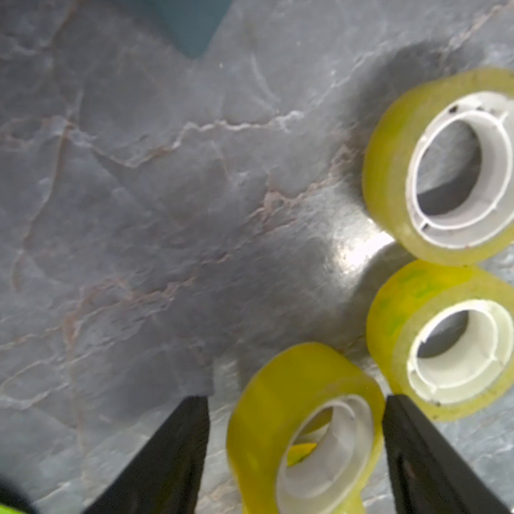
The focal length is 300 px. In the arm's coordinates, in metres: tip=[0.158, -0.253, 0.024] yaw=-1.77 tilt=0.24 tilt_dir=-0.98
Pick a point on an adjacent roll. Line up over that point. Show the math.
Adjacent roll: pixel (451, 337)
Where the gripper would land: (290, 411)
Offset right in the picture ≈ 0.062 m
Offset up in the picture ≈ 0.011 m
Picture right, in the arm's axes = (cos(yaw), sin(yaw)) = (cos(-1.77), sin(-1.77)) = (-0.198, -0.980)
Picture up, in the arm's axes = (-sin(yaw), cos(yaw)) = (0.980, -0.198)
Move = offset right × picture right + offset up × picture up = 0.062 × (-0.198, -0.980) + 0.011 × (0.980, -0.198) = (-0.001, -0.063) m
Goal = tip + move = (0.158, -0.253) + (-0.001, -0.063) = (0.157, -0.316) m
Distance to move = √((-0.001)² + (-0.063)²) = 0.063 m
Lined up before moving (within 0.02 m)? 0.063 ≥ 0.02, so no
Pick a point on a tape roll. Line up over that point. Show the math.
Tape roll: pixel (298, 422)
Where the gripper would land: (290, 411)
Offset right in the picture ≈ 0.000 m
Offset up in the picture ≈ 0.009 m (measured in the arm's xy plane; from this camera angle, the point appears below the landing spot)
Picture right, in the arm's axes = (cos(yaw), sin(yaw)) = (cos(-1.77), sin(-1.77)) = (-0.198, -0.980)
Picture up, in the arm's axes = (-sin(yaw), cos(yaw)) = (0.980, -0.198)
Move = offset right × picture right + offset up × picture up = 0.000 × (-0.198, -0.980) + 0.009 × (0.980, -0.198) = (0.009, -0.002) m
Goal = tip + move = (0.158, -0.253) + (0.009, -0.002) = (0.167, -0.255) m
Distance to move = √(0.009² + (-0.002)²) = 0.009 m
Lined up before moving (within 0.02 m)? 0.009 < 0.02, so yes
